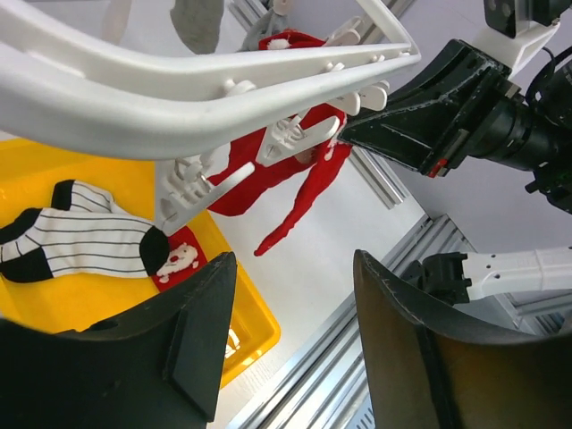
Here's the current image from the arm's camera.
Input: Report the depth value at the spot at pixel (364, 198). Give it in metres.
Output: 0.758
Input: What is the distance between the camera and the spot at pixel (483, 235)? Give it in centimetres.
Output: 84.2
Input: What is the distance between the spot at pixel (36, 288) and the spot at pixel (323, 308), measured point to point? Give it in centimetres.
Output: 40.3
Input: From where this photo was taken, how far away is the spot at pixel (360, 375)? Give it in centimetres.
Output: 56.5
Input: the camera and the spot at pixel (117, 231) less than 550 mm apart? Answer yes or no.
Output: yes
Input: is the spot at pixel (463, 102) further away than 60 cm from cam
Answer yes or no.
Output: no
